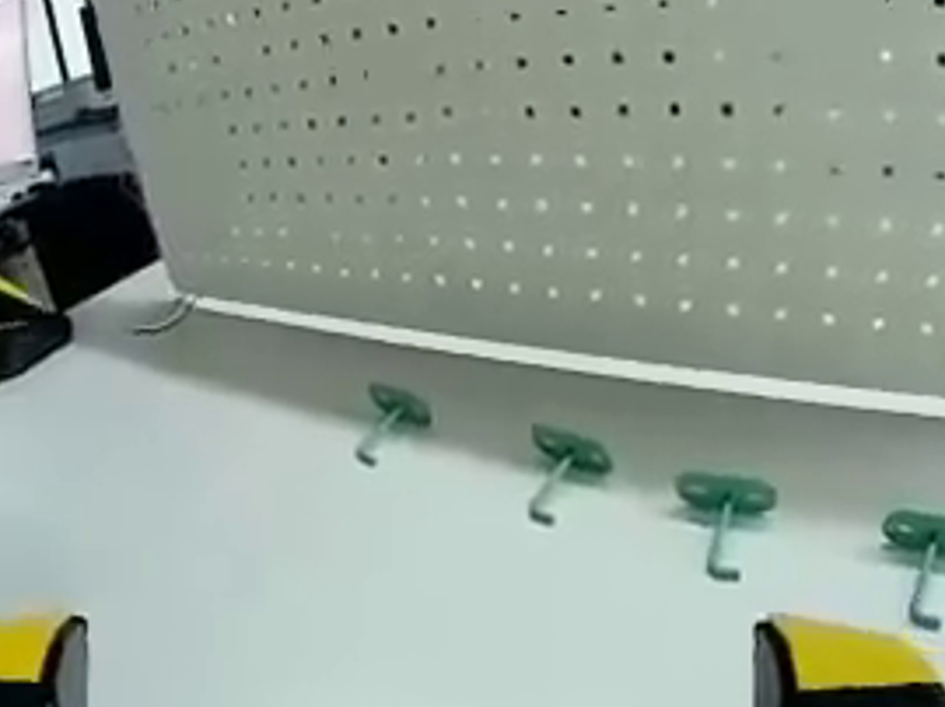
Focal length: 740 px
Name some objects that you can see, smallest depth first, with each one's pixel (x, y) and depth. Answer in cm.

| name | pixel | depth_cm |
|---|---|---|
| green hook | [719, 498] | 28.9 |
| green hook | [579, 456] | 33.9 |
| green hook | [397, 407] | 41.3 |

